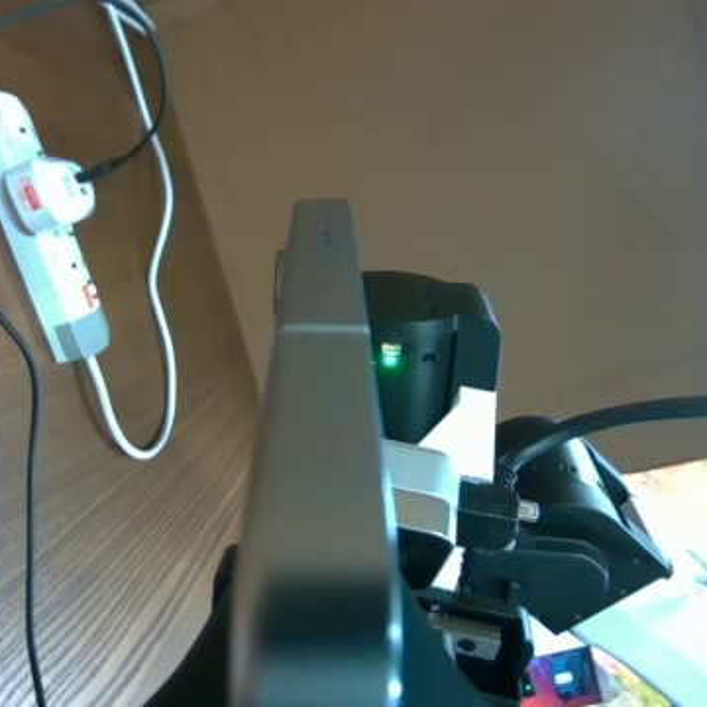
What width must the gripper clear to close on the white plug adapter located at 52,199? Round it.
Something like 2 inches.

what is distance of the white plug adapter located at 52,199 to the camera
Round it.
The white plug adapter located at 52,199 sits about 17 inches away.

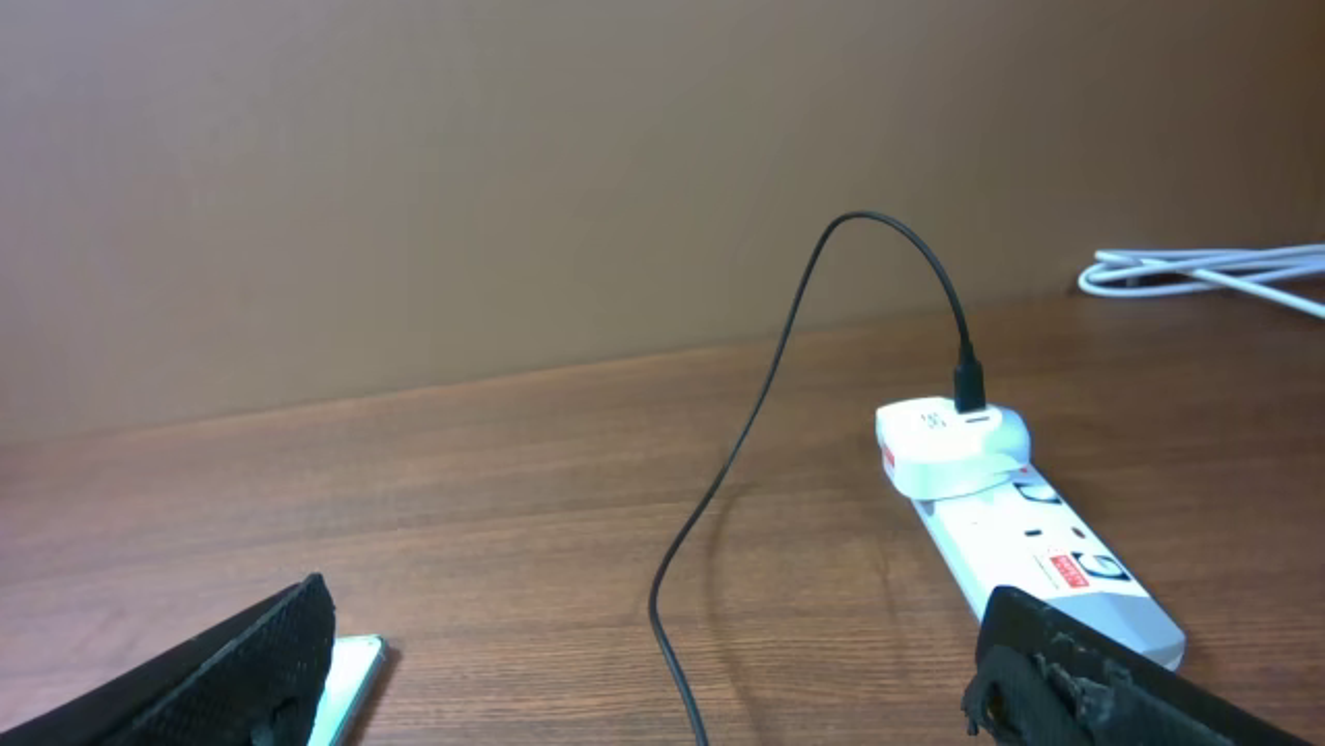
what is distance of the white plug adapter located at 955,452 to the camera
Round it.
The white plug adapter located at 955,452 sits about 13 inches away.

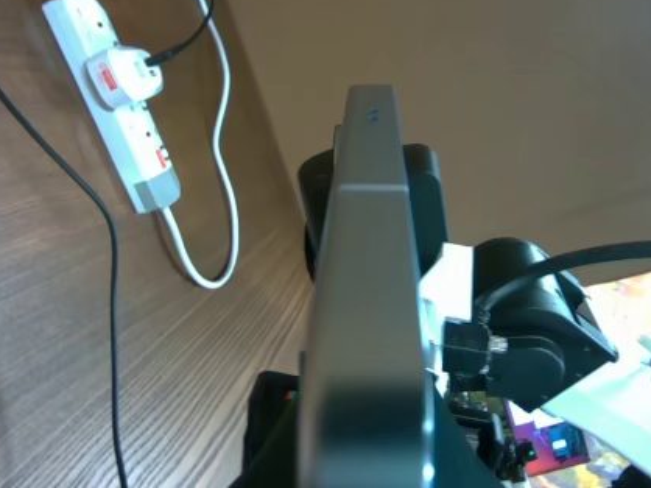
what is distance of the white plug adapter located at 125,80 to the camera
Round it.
The white plug adapter located at 125,80 sits about 17 inches away.

